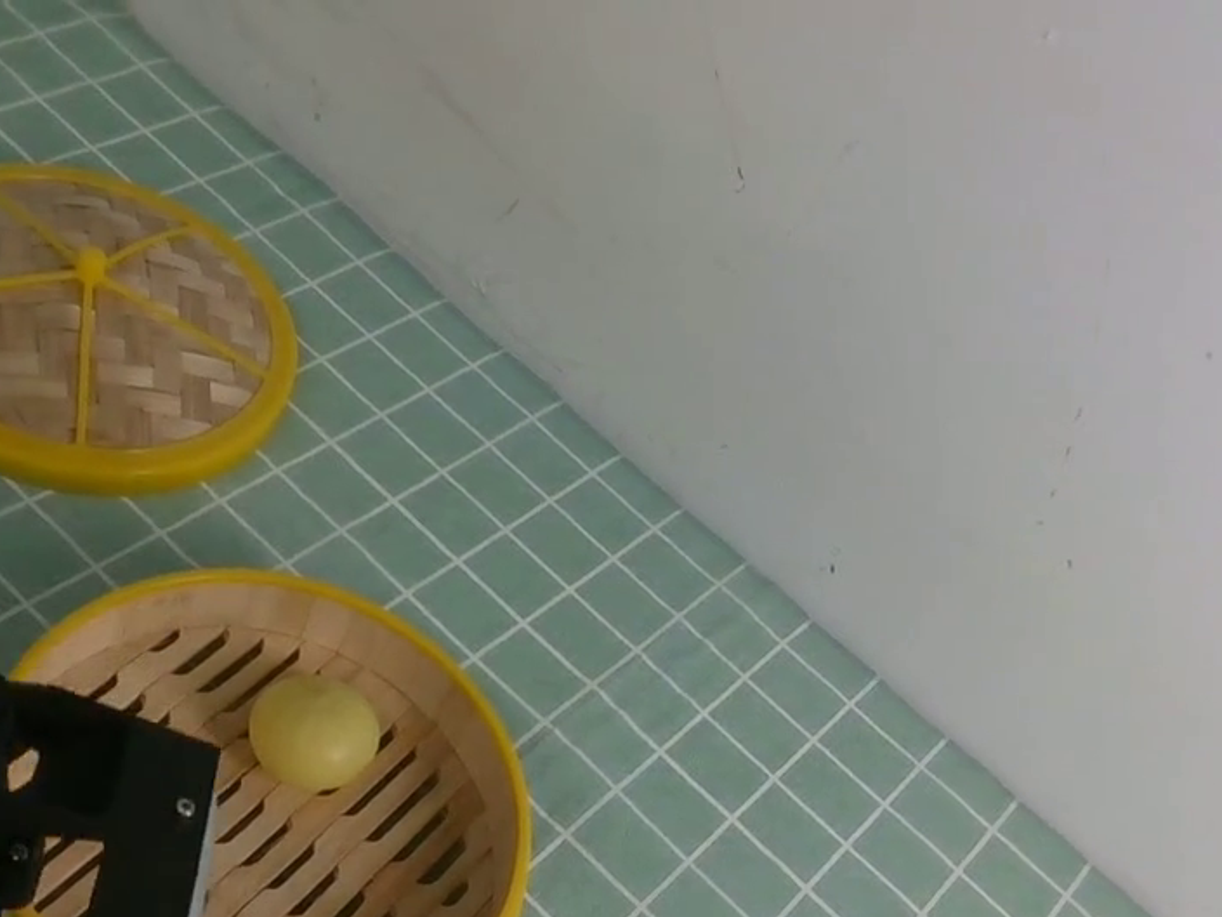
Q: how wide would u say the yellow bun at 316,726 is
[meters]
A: 0.051 m
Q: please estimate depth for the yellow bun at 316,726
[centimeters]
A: 65.5 cm
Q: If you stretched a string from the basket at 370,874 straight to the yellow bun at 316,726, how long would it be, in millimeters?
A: 67 mm
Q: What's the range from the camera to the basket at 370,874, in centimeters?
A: 66.2 cm
